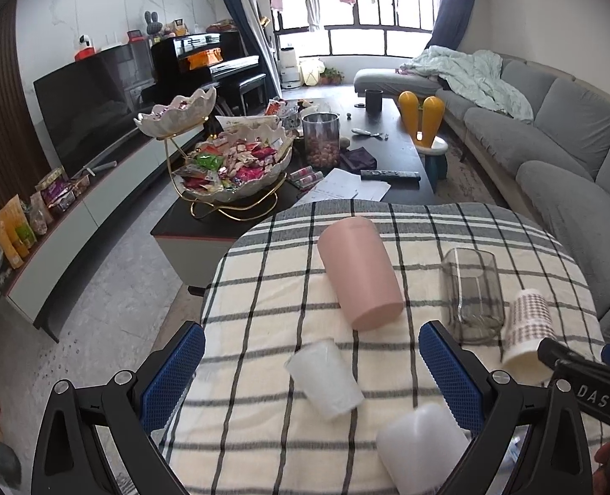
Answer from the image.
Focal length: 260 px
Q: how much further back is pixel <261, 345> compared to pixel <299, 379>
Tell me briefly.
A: Estimated 0.061 m.
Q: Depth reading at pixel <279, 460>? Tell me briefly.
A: 0.173 m.
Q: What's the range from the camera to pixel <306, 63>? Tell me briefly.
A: Estimated at 3.623 m.
